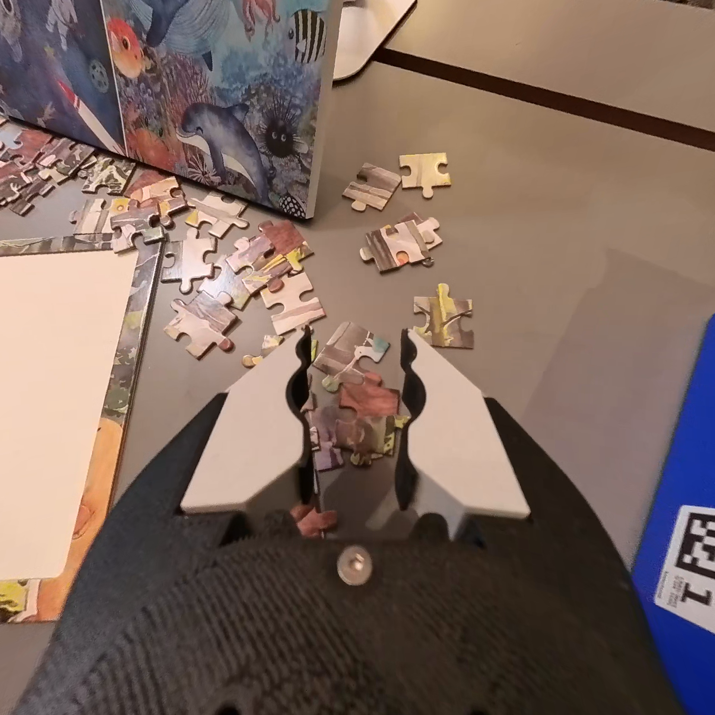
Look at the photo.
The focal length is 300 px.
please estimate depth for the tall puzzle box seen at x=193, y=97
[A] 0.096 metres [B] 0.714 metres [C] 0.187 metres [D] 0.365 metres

C

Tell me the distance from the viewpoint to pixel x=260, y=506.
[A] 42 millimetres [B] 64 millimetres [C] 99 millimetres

B

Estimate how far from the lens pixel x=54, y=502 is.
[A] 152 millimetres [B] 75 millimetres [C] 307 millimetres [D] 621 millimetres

A

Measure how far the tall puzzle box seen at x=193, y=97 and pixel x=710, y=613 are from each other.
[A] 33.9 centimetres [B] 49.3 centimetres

A

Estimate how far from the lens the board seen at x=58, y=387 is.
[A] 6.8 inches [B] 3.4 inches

A

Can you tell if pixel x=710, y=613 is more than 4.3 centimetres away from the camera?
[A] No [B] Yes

B

